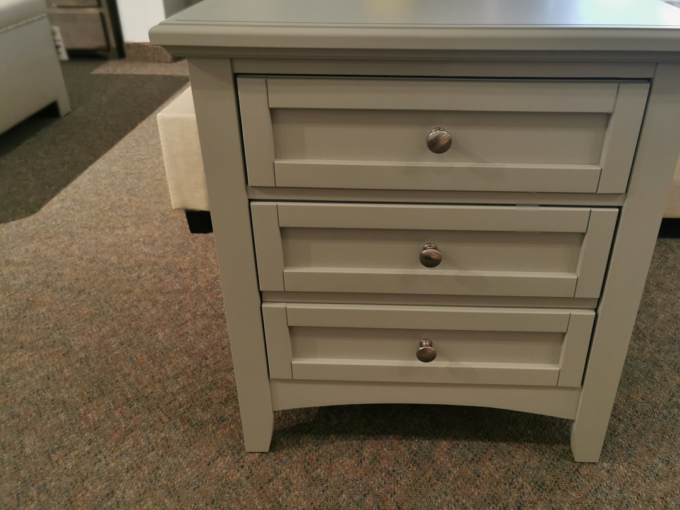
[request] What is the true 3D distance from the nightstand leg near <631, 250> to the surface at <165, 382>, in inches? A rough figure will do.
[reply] 32 inches
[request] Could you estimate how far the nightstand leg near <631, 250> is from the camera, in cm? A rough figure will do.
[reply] 100 centimeters
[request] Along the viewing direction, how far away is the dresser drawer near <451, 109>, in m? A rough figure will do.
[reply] 0.93 meters
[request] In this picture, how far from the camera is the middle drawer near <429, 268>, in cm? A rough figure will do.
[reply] 104 centimeters
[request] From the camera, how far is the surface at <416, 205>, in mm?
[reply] 992 millimeters
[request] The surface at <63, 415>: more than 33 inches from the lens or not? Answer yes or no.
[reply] yes
